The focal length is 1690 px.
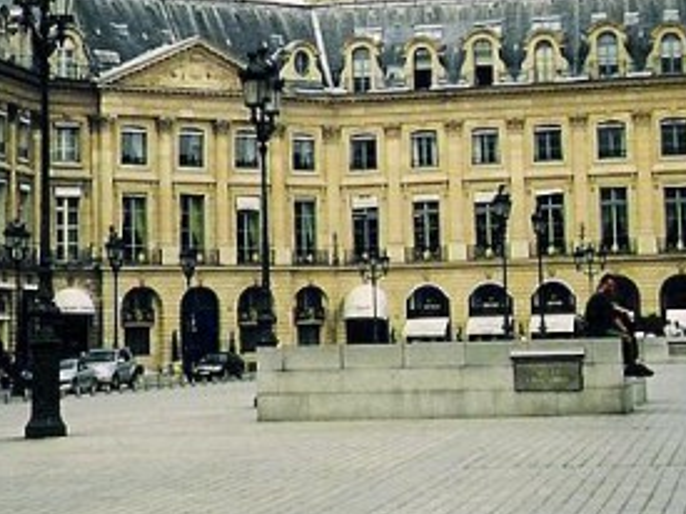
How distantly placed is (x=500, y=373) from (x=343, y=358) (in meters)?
2.40

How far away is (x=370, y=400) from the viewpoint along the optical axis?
25.1m

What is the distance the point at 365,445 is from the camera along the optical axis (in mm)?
19901

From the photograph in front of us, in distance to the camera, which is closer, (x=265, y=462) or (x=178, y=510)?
(x=178, y=510)

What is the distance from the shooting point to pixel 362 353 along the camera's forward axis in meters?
25.2

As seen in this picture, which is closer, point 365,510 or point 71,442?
point 365,510

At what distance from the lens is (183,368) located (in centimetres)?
7465

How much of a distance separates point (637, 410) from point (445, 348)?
3119 millimetres

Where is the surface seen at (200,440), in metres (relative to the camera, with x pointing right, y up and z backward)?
(-1.85, -2.39, -22.08)

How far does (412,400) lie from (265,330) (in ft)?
19.6

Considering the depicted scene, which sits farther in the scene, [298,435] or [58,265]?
[58,265]

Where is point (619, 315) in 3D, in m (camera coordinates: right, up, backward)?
(4.67, -0.99, -28.81)

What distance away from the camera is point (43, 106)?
24315 mm

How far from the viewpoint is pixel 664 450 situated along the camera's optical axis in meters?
18.0

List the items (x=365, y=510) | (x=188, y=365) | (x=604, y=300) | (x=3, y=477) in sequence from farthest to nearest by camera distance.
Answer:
(x=188, y=365) > (x=604, y=300) > (x=3, y=477) > (x=365, y=510)

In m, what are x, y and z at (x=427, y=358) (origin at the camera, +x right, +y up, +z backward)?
(1.24, -1.48, -25.02)

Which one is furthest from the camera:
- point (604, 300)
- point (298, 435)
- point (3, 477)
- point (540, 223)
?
point (540, 223)

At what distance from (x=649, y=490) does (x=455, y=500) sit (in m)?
1.65

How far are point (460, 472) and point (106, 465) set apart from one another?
14.2 feet

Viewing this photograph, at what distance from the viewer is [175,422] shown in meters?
27.3

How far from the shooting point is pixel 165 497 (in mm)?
14381

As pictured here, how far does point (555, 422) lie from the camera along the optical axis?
75.5ft

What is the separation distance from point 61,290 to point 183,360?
21.5ft
